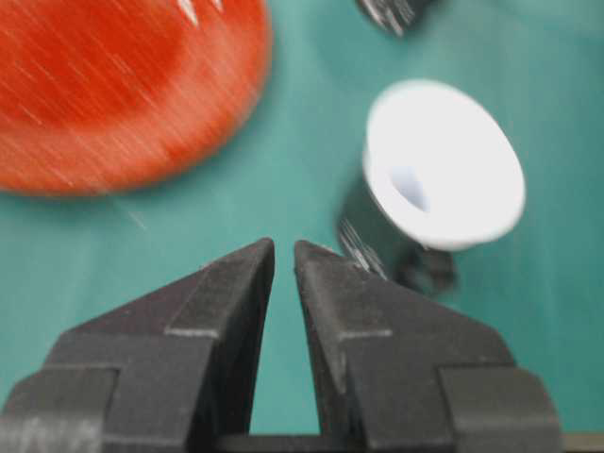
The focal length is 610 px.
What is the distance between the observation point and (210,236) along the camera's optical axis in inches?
13.62

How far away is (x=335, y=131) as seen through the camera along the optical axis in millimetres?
399

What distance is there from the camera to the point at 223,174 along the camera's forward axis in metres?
0.364

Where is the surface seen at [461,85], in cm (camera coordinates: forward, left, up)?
(44.7, -11.8, 10.9)

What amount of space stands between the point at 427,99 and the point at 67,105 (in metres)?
0.203

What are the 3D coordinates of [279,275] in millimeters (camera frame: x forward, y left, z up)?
(347, 11, -23)

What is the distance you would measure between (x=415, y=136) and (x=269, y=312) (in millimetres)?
125

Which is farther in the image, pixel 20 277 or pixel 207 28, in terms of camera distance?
pixel 207 28

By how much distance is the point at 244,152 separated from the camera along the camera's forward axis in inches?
14.75

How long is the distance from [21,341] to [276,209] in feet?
0.507

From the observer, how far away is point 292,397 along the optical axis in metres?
0.321

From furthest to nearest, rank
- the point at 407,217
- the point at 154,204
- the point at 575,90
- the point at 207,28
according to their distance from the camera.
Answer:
the point at 575,90 > the point at 207,28 > the point at 154,204 > the point at 407,217

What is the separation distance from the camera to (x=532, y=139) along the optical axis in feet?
1.456

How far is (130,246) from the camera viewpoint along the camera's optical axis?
330 mm

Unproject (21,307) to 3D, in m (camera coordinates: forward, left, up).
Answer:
(0.302, 0.137, -0.036)

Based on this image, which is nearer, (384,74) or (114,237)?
(114,237)

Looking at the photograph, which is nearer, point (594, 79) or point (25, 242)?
point (25, 242)

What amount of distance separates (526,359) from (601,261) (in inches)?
3.94

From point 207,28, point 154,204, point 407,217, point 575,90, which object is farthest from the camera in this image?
point 575,90

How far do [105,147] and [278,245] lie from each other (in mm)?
111

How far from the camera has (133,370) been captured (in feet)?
0.250

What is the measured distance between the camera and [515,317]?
377 mm

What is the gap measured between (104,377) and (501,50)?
466 mm
